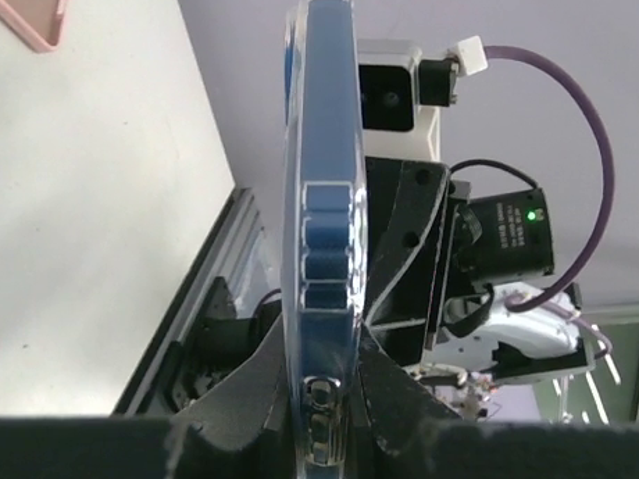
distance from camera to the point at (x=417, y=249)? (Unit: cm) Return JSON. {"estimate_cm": 24.7}
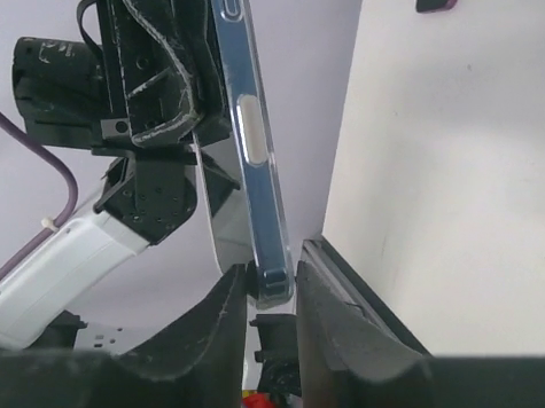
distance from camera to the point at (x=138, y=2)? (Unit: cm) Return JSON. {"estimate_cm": 20.0}
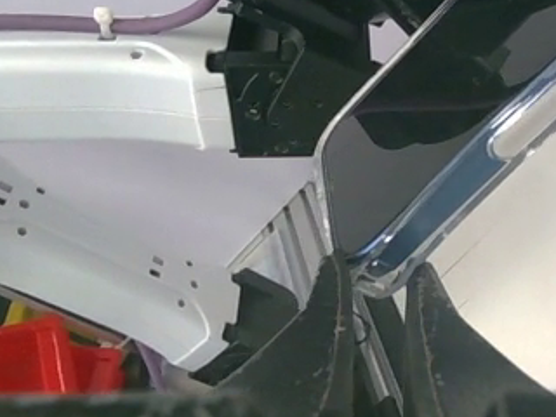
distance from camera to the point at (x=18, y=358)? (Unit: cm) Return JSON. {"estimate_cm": 85.8}
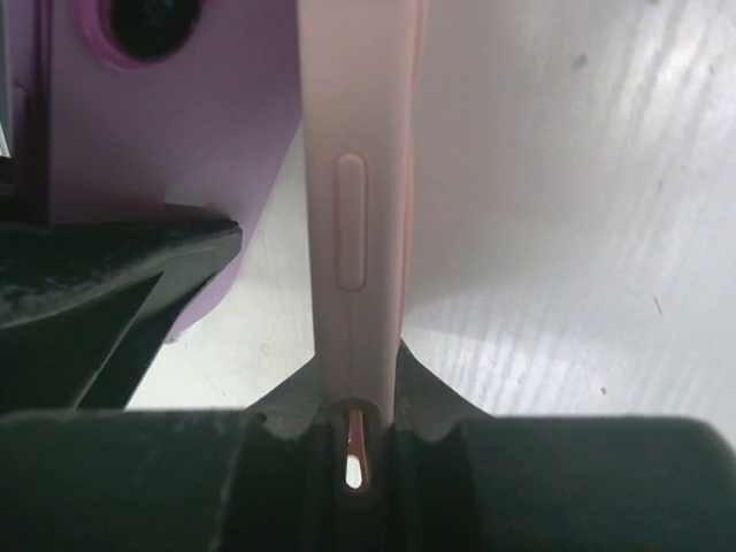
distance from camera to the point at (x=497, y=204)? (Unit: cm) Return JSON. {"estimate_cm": 12.5}
